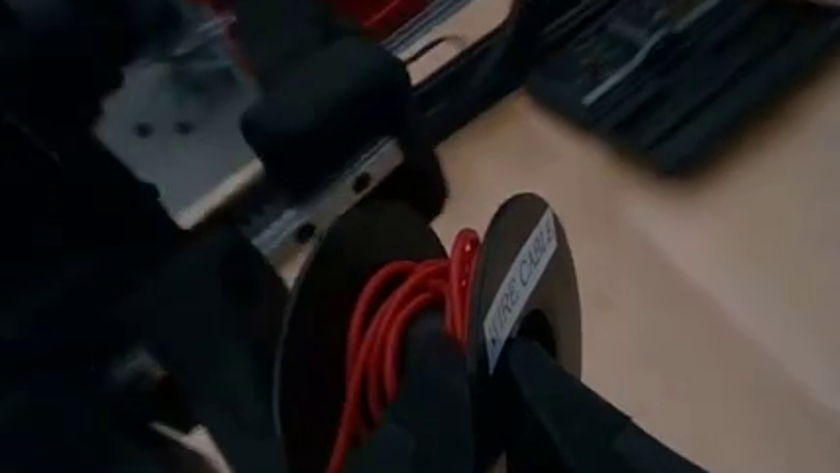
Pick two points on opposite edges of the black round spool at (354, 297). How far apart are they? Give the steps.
Physical size ≈ 5.5 cm
Edge pixels: (280, 432), (404, 206)
Size in the image = √((404 − 280)² + (432 − 206)²) = 258 px
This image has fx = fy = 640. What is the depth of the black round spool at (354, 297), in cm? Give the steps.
Depth = focal length × physical size ÷ size in the image = 640 × 5.5 ÷ 258 = 13.6 cm
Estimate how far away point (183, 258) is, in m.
0.139
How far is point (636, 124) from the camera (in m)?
0.441
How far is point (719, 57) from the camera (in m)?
0.441
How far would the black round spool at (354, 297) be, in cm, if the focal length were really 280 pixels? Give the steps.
Depth = focal length × physical size ÷ size in the image = 280 × 5.5 ÷ 258 = 6.0 cm
